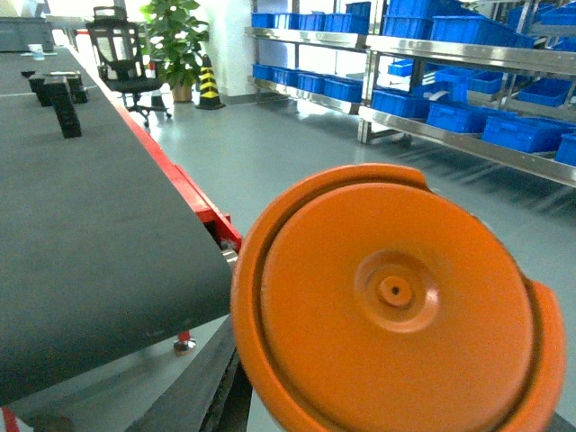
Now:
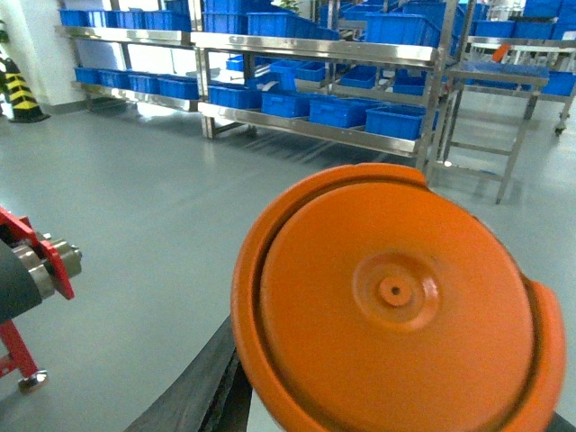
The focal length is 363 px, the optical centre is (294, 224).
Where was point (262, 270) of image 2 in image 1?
moved
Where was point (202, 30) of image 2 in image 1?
[380, 33]
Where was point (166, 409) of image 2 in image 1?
on the gripper
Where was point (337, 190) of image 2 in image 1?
moved
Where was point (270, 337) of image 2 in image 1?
moved
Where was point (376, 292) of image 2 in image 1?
moved
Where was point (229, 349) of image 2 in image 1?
on the gripper
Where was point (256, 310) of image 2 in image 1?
moved
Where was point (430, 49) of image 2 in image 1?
out of view
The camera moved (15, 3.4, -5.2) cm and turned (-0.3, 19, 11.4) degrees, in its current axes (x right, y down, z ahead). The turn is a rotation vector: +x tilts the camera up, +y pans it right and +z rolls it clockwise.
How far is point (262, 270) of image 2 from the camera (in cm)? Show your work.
In image 1: it moved, so can't triangulate
Estimated depth ≈ 6.9 cm
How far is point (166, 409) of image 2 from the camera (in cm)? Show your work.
In image 1: it moves with the camera, so can't triangulate
Estimated depth ≈ 6.5 cm
